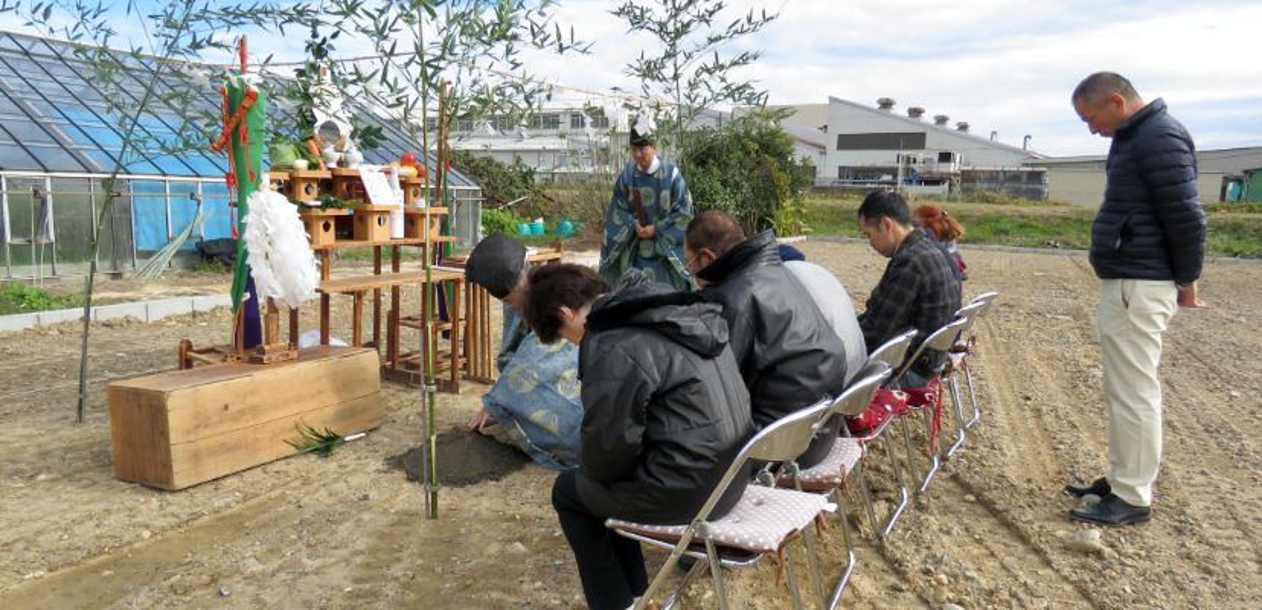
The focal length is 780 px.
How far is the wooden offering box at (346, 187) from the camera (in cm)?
487.5
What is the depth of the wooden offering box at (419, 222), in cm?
530.9
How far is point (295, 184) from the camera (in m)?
4.480
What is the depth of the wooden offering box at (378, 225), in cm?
489.5
